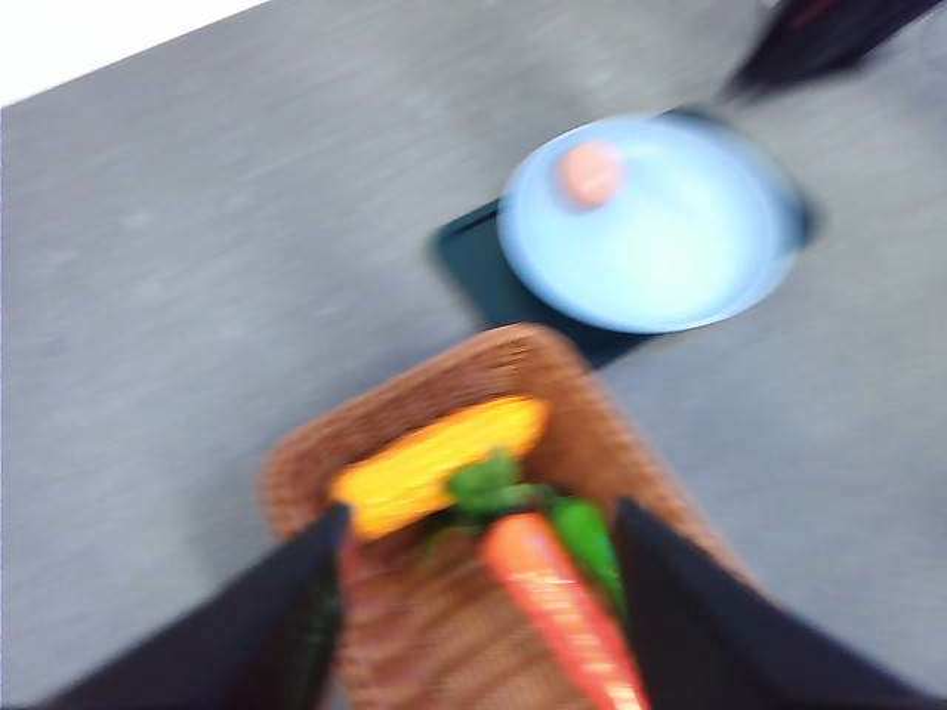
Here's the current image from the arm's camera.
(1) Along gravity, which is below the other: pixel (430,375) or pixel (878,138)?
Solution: pixel (878,138)
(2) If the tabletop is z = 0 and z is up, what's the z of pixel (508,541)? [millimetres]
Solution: ~54 mm
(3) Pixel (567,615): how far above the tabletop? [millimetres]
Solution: ~47 mm
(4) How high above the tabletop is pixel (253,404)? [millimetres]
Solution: ~0 mm
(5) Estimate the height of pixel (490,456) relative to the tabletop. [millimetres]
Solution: ~54 mm
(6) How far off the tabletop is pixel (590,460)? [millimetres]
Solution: ~36 mm
